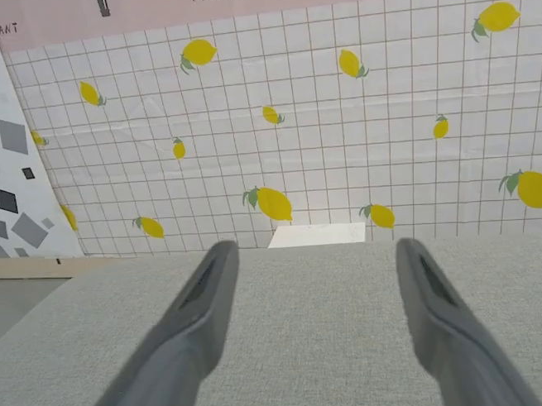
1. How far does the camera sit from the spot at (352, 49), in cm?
83.0
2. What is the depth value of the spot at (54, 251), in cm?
122.1
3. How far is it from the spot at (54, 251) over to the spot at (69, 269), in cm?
6.7
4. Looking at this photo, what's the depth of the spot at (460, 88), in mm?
816
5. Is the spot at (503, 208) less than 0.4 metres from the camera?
No.
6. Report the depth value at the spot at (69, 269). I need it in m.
1.238
